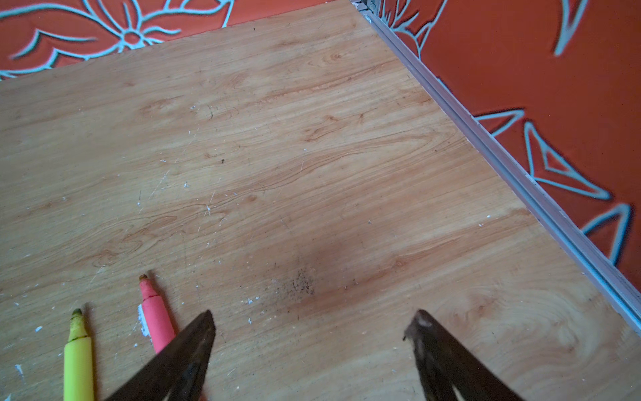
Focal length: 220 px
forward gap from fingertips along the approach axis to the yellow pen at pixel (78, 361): 4.0 cm.
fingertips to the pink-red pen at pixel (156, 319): 16.0 cm.
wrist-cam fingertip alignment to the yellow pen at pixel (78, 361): 17.9 cm to the left; 9.8 cm down.
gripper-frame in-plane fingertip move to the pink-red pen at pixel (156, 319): 12.5 cm to the left; 7.9 cm down.
